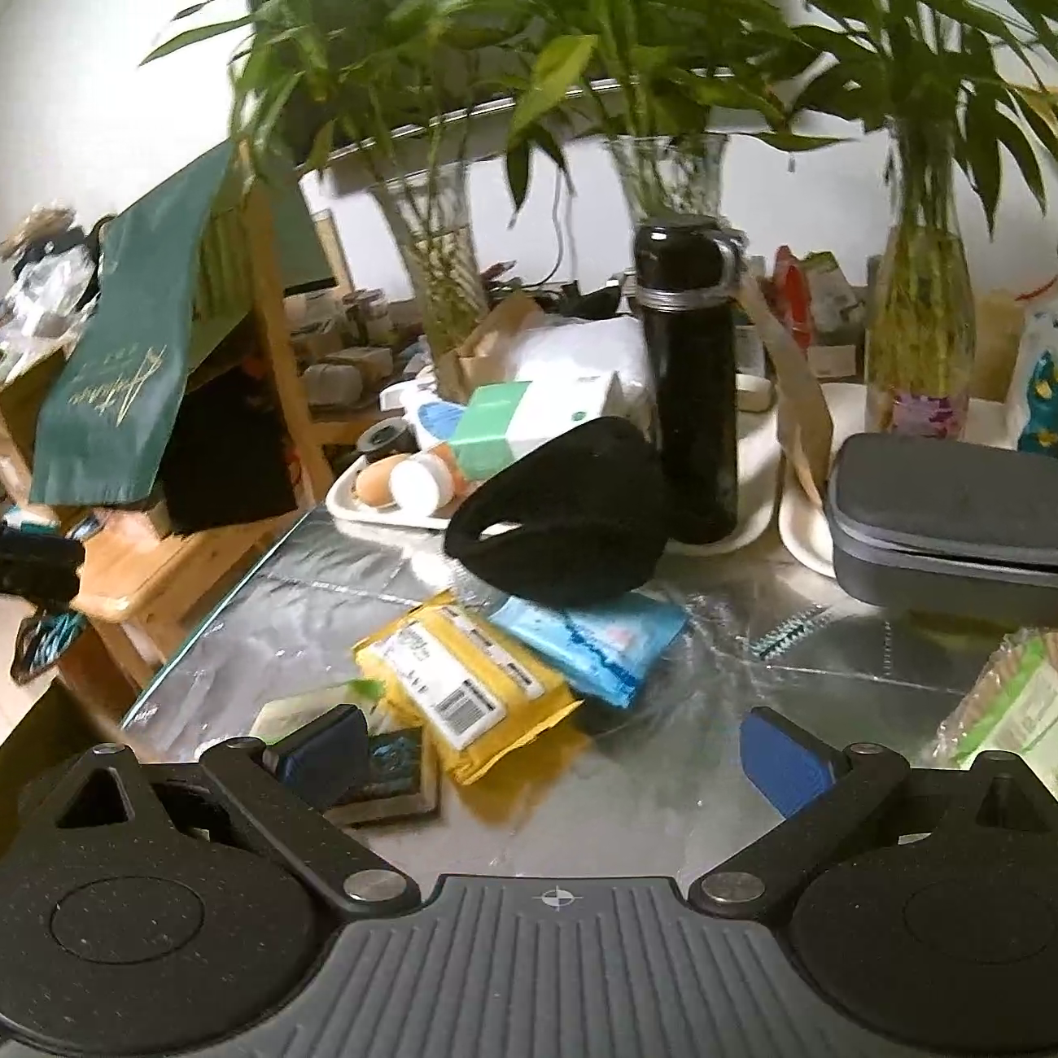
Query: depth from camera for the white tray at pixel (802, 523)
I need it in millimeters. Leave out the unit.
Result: 452
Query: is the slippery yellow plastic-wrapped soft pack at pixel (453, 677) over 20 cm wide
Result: No
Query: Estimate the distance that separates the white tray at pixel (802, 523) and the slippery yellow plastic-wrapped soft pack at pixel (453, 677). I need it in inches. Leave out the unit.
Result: 11.3
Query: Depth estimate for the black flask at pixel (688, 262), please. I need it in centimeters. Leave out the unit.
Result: 33.0
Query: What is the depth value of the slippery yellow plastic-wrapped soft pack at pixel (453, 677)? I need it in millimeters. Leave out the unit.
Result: 356
